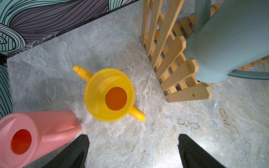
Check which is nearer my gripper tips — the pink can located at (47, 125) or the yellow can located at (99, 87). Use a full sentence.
Relative to the fingertips, the closer of the pink can located at (47, 125) and the yellow can located at (99, 87) is the yellow can.
